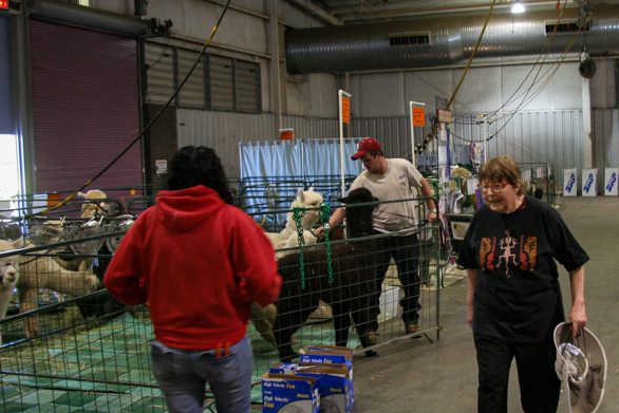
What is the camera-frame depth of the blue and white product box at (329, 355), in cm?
465.6
